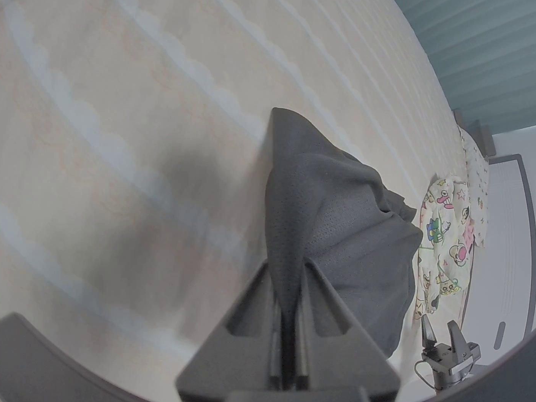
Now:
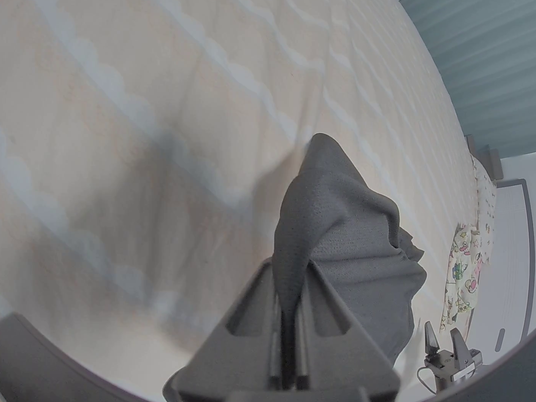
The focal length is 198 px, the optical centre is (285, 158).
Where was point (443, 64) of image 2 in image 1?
[421, 27]
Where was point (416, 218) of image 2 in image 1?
[308, 82]
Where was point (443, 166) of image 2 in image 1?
[399, 85]
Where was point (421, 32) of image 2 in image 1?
out of view
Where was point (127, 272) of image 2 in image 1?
moved
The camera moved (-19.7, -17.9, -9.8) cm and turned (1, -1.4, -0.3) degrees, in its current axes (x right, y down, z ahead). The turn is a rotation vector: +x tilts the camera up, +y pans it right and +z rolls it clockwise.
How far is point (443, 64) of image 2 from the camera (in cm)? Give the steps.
Same point in image 1: (421, 27)
Lens distortion: too large to triangulate
Depth ≈ 112.9 cm
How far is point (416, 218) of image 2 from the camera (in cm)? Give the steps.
Same point in image 1: (308, 82)
Lens distortion: too large to triangulate
Depth ≈ 29.6 cm
